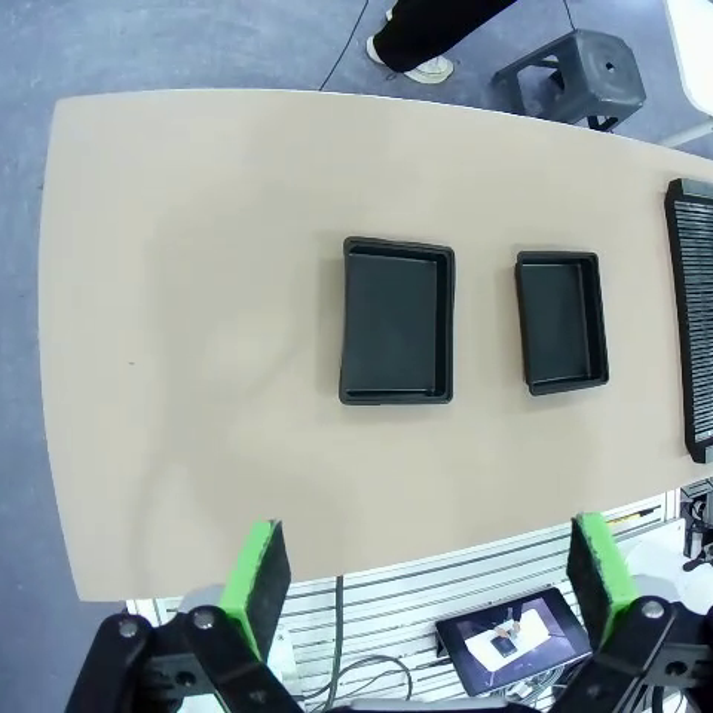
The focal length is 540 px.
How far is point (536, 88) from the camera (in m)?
1.72
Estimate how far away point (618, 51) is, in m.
1.41
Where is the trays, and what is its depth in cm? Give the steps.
Position in the image: (398, 320)
Opposite edges: (343, 320), (451, 322)
Span in pixels = √((451 − 343)² + (322 − 320)²) = 108 px
Actual span ≈ 13.1 cm
Distance = focal length × actual span ÷ span in pixels = 540 × 13.1 ÷ 108 = 65.5 cm
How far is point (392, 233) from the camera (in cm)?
64.1
